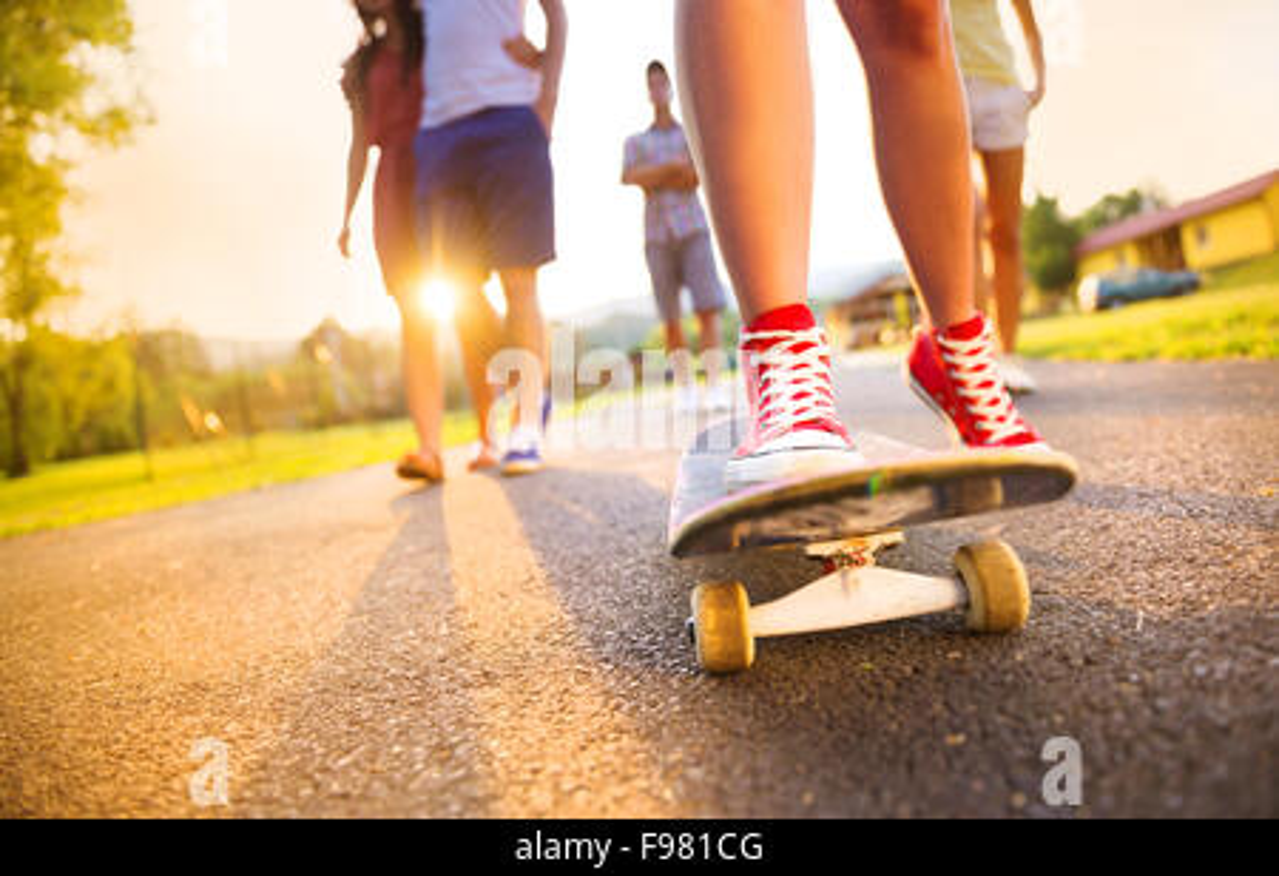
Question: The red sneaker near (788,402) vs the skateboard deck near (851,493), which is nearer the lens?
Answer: The skateboard deck is closest.

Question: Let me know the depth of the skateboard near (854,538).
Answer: It's about 523 mm away.

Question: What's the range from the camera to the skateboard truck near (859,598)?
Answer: Roughly 514 mm.

